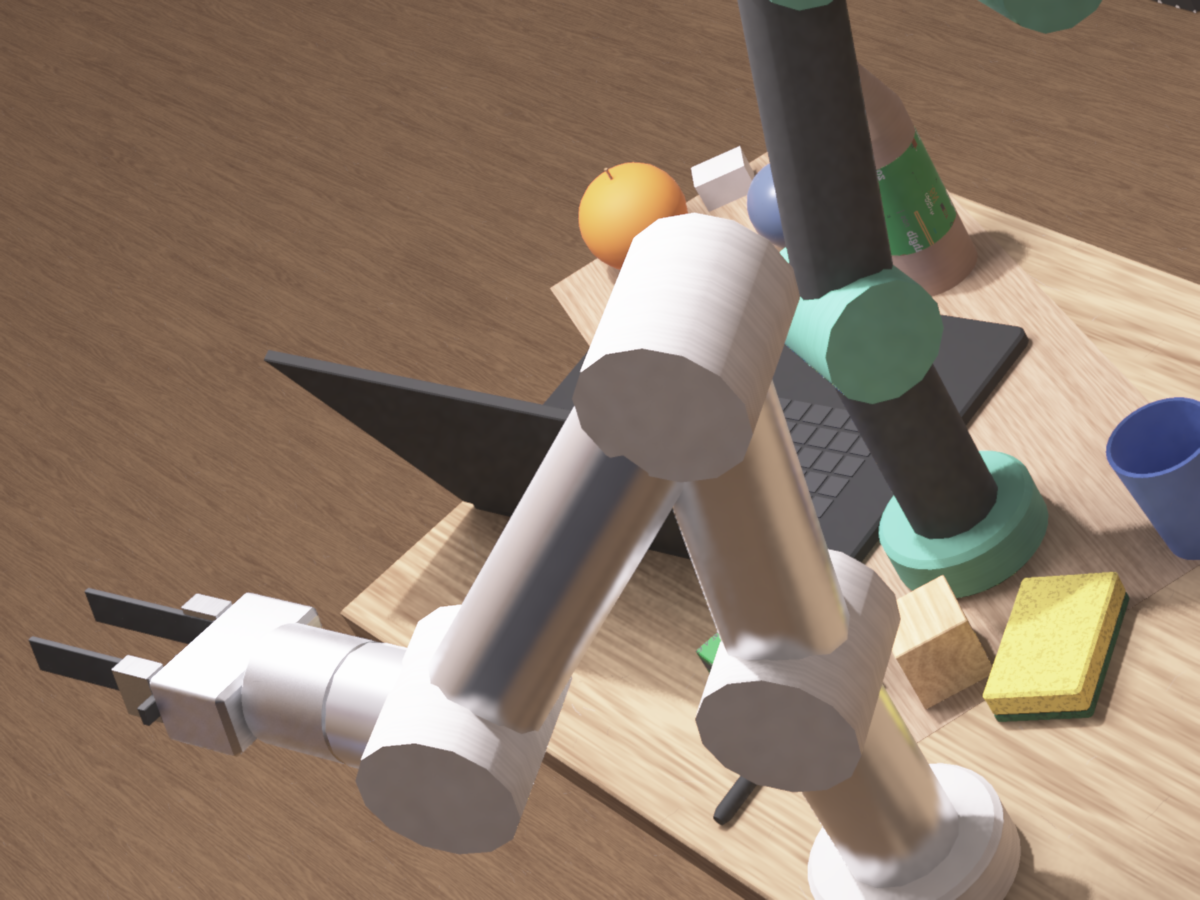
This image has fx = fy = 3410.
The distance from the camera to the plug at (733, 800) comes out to 2.07 m.
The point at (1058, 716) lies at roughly 2.01 m from the camera.
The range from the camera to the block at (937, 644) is 2.04 m.
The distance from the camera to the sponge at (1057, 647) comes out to 2.02 m.
